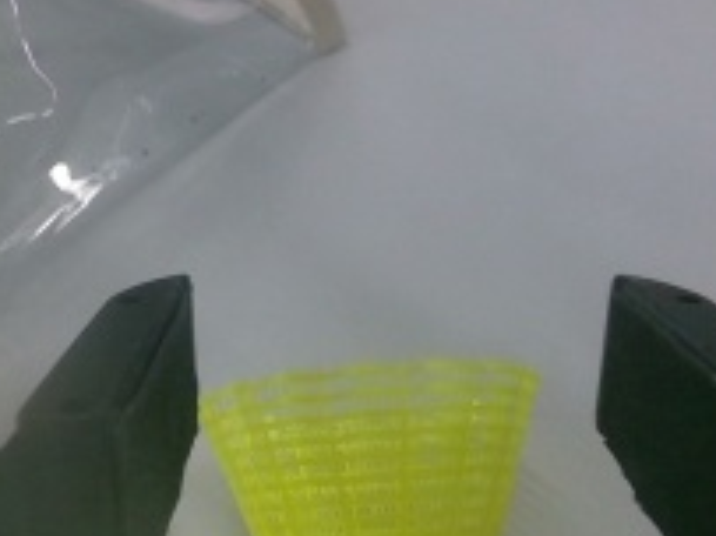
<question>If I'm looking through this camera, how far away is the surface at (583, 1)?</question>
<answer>~24.9 cm</answer>
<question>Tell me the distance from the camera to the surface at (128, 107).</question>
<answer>~23.3 cm</answer>
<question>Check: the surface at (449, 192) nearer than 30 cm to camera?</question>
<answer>Yes</answer>
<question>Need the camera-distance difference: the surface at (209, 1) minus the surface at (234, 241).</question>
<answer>~5.2 cm</answer>
